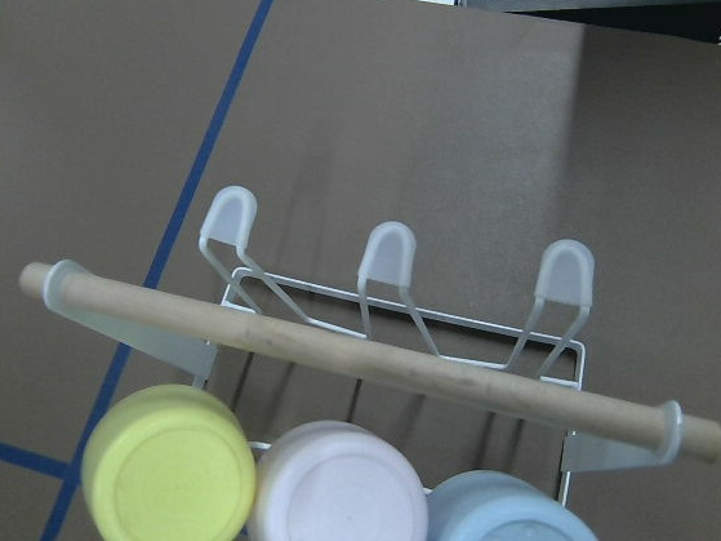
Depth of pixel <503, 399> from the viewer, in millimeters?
That's 192 millimeters.
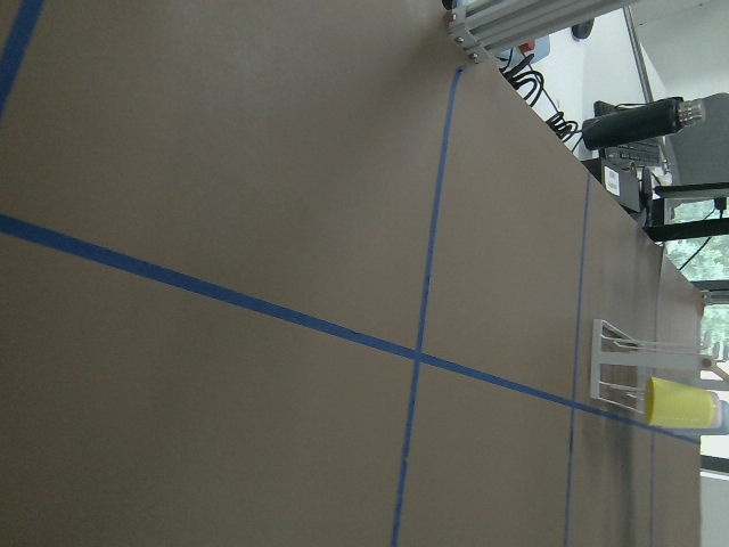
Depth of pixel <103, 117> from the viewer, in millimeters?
That's 336 millimeters.
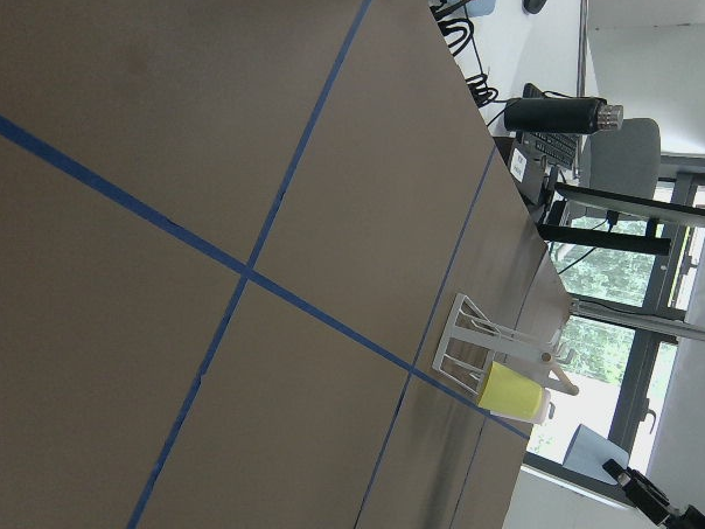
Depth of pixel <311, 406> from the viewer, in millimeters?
That's 627 millimeters.
